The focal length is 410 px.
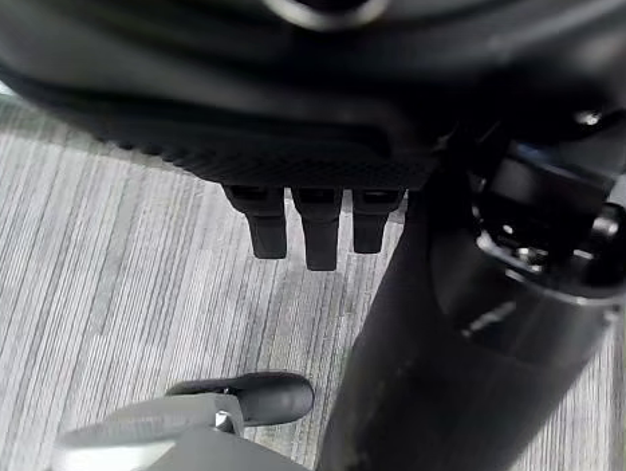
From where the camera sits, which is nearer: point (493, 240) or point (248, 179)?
point (493, 240)

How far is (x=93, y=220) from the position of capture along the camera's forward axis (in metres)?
0.614

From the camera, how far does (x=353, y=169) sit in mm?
77

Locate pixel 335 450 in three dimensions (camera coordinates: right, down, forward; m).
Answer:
(0.006, 0.055, 0.102)

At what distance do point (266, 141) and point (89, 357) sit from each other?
0.611 m

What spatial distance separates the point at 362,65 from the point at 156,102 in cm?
2.9

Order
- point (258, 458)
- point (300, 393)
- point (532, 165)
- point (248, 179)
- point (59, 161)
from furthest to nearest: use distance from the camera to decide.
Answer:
point (59, 161) → point (300, 393) → point (258, 458) → point (248, 179) → point (532, 165)

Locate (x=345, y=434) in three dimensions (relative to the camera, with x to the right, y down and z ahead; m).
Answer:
(0.008, 0.048, 0.095)

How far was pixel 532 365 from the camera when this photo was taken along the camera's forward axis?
6.4 centimetres

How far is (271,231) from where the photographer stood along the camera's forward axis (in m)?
0.153

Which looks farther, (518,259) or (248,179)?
(248,179)

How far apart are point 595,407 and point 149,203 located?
78.7 centimetres

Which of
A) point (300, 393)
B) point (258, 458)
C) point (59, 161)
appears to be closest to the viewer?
point (258, 458)

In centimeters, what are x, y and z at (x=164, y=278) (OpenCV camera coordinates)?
(-20.7, 6.2, 60.7)

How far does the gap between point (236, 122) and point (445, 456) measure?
73mm

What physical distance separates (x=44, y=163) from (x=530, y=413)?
2.288 feet

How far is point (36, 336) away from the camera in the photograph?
577mm

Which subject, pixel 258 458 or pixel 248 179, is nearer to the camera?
pixel 248 179

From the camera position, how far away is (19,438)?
1.799 feet

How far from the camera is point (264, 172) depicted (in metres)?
0.083

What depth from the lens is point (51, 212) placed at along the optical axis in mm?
611

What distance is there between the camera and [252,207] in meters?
0.128

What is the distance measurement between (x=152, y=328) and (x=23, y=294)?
16.4cm
